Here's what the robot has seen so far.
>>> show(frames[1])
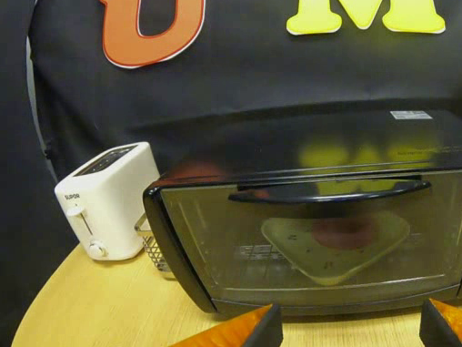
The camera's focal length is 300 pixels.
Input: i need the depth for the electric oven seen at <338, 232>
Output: approx. 19.8 centimetres
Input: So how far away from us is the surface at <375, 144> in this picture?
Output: approx. 21.3 centimetres
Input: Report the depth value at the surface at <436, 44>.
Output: approx. 41.9 centimetres
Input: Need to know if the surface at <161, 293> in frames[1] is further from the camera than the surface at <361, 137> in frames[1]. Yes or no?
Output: yes
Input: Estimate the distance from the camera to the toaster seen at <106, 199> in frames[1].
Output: approx. 40.1 centimetres
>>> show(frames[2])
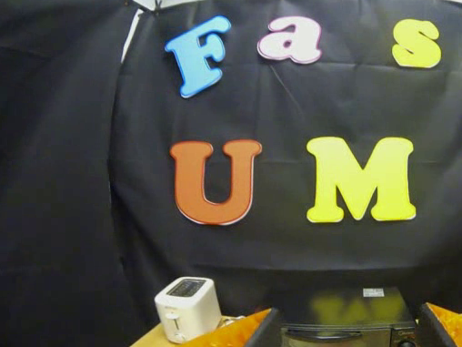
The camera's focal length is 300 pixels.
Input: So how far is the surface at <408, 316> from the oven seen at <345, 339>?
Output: approx. 12.9 centimetres
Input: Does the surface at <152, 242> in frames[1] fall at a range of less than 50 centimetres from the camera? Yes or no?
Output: yes
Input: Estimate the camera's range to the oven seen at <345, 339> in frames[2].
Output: approx. 38.4 centimetres
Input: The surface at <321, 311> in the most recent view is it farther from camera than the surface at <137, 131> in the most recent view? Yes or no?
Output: no
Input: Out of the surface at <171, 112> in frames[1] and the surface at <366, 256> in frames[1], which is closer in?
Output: the surface at <366, 256> in frames[1]
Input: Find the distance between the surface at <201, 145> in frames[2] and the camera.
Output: approx. 93.3 centimetres
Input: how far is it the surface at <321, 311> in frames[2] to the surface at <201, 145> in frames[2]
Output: approx. 65.4 centimetres
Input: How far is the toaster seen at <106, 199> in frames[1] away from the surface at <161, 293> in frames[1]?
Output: approx. 16.2 centimetres
